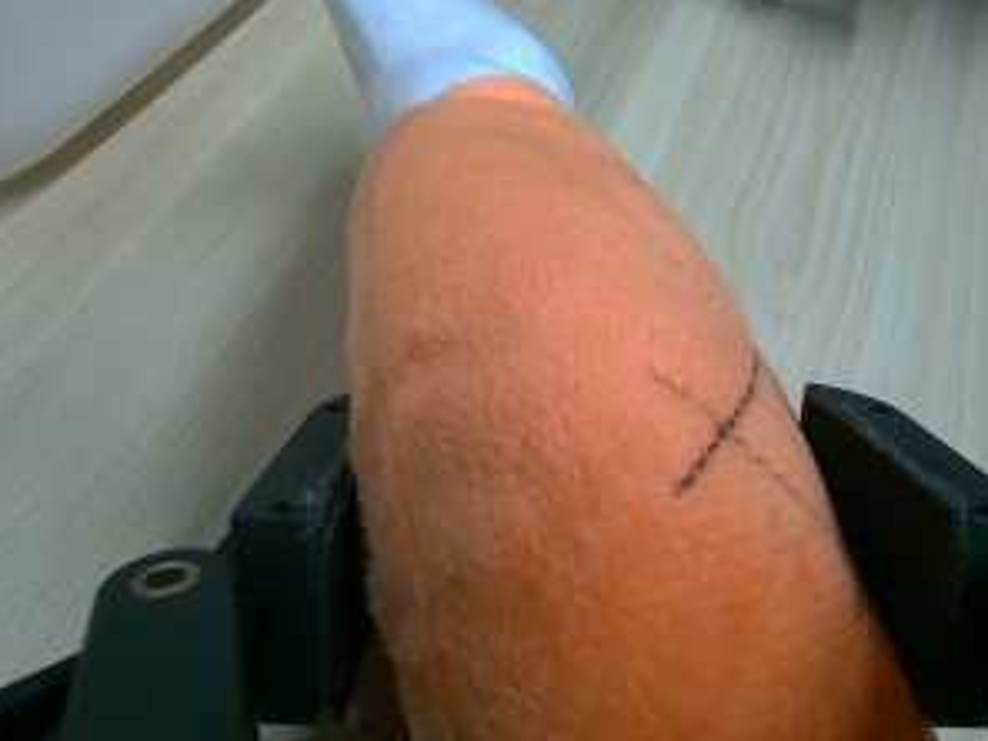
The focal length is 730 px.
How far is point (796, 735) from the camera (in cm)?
6.3
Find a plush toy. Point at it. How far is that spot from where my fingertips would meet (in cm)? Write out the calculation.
Where the fingertips would meet: pixel (596, 442), depth ≈ 11.4 cm
Plush toy: pixel (639, 649), depth ≈ 6.3 cm
Ahead = object depth - fingertip depth = 6.3 - 11.4 = -5.1 cm
Right of the fingertips ≈ -0.1 cm
Down from the fingertips ≈ 1.5 cm
Straight-line distance = sqrt(ahead^2 + right^2 + down^2) = sqrt((-5.1)^2 + (-0.1)^2 + 1.5^2) = 5.3 cm
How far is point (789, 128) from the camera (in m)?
0.191
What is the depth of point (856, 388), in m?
0.156
